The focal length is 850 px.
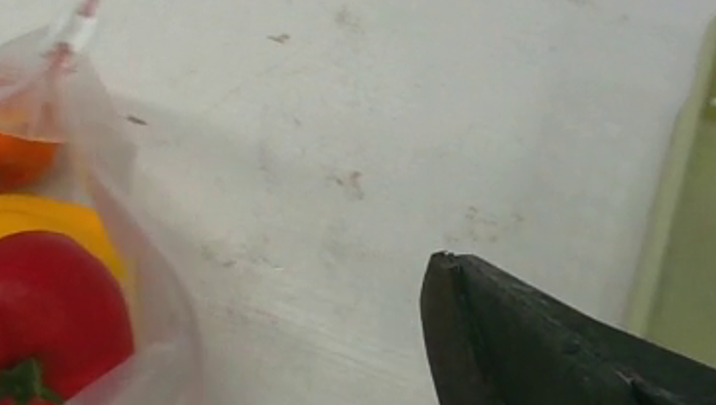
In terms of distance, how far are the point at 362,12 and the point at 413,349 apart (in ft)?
0.61

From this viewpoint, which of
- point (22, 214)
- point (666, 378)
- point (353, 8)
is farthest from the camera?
point (353, 8)

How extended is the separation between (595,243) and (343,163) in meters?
0.12

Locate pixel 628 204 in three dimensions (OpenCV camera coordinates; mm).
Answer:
(124, 0, 430)

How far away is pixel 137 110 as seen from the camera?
462 millimetres

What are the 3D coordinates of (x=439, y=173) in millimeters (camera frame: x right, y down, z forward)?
(38, -15, 440)

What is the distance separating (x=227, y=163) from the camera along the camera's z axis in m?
0.45

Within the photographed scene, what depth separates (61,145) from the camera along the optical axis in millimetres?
445

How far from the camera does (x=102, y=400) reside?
0.30 metres

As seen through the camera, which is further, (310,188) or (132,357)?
(310,188)

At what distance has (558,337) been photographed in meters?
0.10

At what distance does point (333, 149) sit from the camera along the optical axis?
44.7cm

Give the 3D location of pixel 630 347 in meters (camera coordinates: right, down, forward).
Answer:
(0.031, 0.017, 0.106)

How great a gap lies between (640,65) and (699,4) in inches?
1.81

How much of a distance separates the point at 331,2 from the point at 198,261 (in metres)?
0.16

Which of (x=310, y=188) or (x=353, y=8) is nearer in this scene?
(x=310, y=188)

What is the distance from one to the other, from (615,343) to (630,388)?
0.02 metres

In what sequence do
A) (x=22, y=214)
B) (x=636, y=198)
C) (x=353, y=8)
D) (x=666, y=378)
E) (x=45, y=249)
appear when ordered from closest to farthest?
(x=666, y=378), (x=45, y=249), (x=22, y=214), (x=636, y=198), (x=353, y=8)

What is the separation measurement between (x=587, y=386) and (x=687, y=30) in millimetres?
404

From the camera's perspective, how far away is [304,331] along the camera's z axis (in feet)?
1.36

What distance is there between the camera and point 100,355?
0.30m

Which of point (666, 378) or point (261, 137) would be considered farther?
point (261, 137)

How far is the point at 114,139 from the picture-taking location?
0.46 metres
